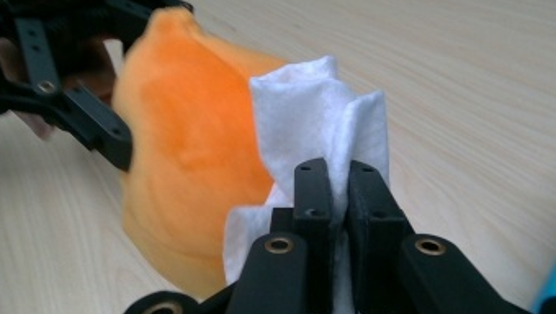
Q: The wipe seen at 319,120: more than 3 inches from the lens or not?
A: Yes
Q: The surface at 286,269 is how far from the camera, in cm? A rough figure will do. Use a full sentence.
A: Along the camera's viewing axis, the surface at 286,269 is 6 centimeters out.
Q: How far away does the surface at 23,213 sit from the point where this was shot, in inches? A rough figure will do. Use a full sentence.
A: The camera sees the surface at 23,213 at a depth of 11 inches.
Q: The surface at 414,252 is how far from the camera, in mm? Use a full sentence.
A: Seen from the camera, the surface at 414,252 lies at a depth of 65 millimeters.
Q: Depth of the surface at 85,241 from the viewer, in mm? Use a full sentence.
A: The surface at 85,241 sits 242 millimeters from the camera.
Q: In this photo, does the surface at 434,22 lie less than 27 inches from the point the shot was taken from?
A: Yes
